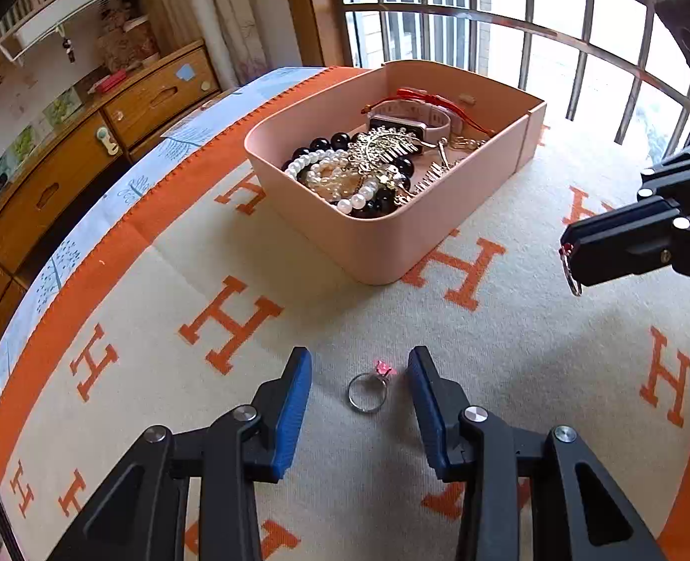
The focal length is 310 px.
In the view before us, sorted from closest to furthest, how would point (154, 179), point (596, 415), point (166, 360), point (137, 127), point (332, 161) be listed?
point (596, 415) → point (166, 360) → point (332, 161) → point (154, 179) → point (137, 127)

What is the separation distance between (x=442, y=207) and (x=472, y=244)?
0.122 ft

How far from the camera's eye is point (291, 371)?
0.103m

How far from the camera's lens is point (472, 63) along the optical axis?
0.506 m

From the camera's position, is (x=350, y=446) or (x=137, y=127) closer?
(x=350, y=446)

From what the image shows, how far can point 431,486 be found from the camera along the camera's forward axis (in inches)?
3.86

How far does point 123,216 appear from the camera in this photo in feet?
0.760

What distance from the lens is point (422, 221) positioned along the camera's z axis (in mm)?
128

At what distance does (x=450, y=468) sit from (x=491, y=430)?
15 millimetres

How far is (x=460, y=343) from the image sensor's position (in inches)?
5.09

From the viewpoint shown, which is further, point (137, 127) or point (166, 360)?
point (137, 127)

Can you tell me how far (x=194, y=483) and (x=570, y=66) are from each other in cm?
76.7

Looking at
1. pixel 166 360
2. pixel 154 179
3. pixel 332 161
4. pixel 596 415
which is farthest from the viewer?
pixel 154 179

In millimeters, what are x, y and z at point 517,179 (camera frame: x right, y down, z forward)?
(119, -71, 181)

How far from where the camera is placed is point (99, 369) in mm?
148

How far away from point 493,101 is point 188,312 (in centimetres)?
26.1

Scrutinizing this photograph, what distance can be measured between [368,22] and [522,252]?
89.1 cm

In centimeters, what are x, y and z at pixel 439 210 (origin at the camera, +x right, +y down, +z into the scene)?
(4.3, -3.2, 13.3)

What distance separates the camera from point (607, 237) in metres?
0.076

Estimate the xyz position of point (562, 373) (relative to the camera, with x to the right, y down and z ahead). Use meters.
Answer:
(0.100, 0.043, 0.111)

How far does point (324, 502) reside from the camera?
10.1cm

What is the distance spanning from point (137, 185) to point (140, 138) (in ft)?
1.920
